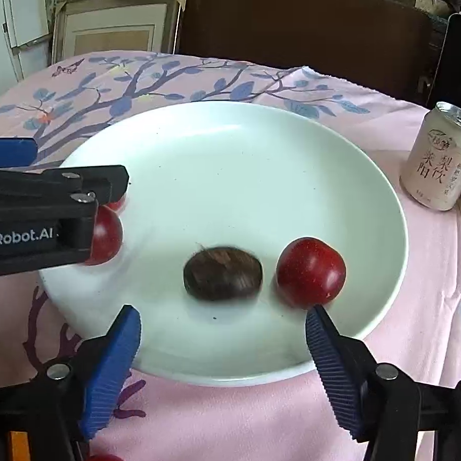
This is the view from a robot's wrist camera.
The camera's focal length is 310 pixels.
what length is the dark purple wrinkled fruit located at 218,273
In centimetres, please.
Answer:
4.3 centimetres
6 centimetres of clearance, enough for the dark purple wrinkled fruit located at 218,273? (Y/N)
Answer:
Y
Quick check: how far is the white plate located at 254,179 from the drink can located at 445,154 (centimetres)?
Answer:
16.7 centimetres
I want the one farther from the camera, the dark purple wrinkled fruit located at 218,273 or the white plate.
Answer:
The white plate
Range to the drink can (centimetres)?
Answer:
20.6 centimetres
